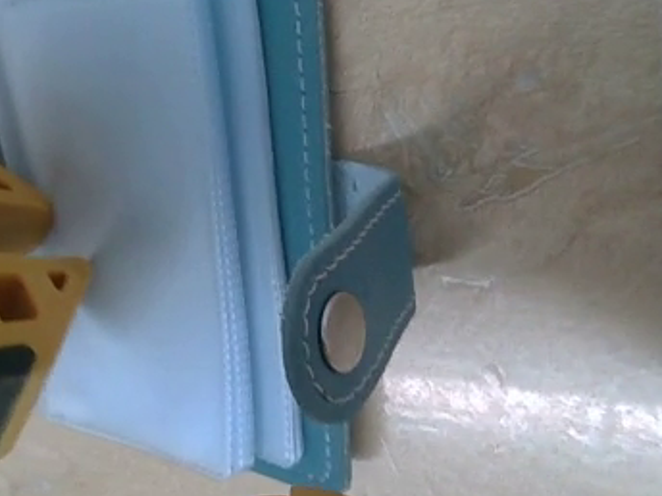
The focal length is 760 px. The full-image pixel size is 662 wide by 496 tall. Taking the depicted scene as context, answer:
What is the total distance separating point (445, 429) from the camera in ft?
0.444

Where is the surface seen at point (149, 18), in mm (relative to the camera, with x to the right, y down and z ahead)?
(-32, -41, 133)

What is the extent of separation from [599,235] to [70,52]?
10.2 centimetres

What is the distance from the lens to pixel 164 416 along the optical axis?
0.514ft

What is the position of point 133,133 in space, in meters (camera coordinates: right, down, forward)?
(-0.038, -0.022, 0.142)

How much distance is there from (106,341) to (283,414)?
0.149 ft

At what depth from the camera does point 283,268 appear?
0.136 m

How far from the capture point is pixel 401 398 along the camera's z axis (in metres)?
0.138

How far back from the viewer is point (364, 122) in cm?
12.6

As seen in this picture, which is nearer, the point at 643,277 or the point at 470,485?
the point at 643,277

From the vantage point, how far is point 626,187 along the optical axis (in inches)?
4.32

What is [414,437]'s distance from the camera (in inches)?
5.47

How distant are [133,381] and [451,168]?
0.083 metres

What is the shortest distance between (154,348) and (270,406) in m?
0.028

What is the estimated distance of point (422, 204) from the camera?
12.5 centimetres

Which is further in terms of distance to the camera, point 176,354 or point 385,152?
point 176,354

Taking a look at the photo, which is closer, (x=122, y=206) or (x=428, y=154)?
(x=428, y=154)
